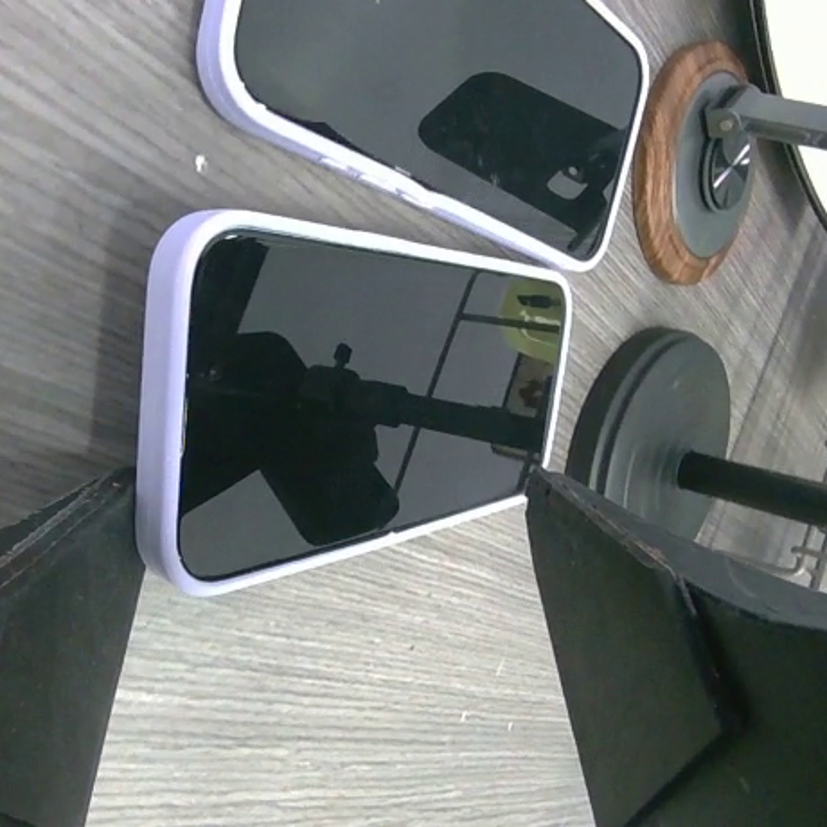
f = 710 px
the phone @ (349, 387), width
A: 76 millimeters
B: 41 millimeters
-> A
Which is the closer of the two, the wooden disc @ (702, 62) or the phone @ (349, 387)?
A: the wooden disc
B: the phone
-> B
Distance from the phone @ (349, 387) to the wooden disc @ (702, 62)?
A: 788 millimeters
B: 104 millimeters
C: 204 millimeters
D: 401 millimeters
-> C
